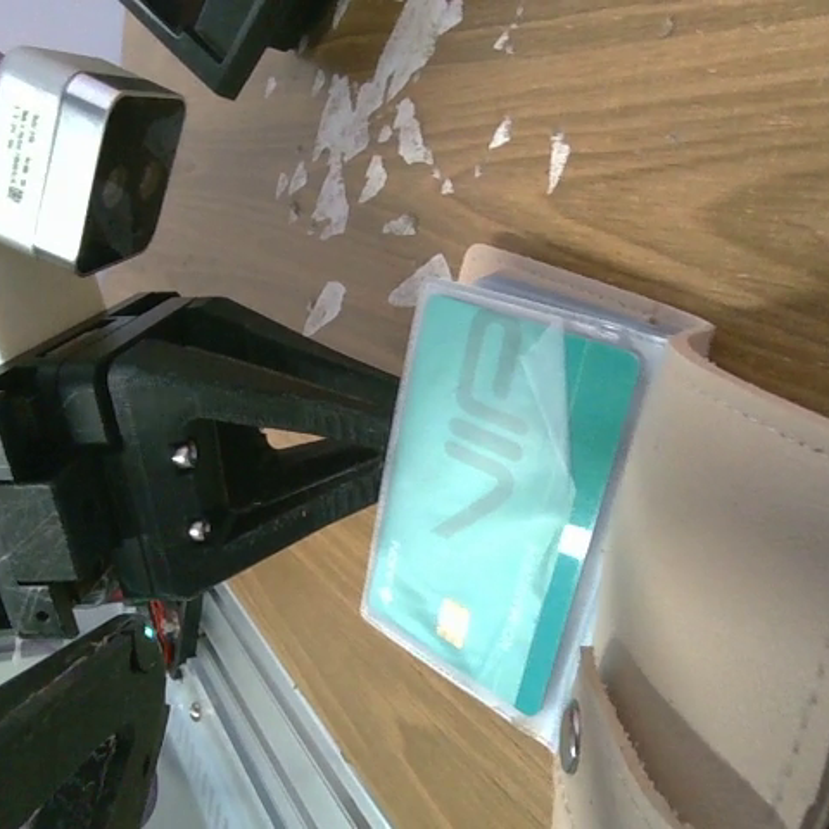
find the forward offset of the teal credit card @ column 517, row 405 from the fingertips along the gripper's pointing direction 5.9 cm.
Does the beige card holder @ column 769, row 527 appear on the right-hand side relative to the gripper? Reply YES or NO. YES.
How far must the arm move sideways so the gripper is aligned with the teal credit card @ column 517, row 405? 1.8 cm right.
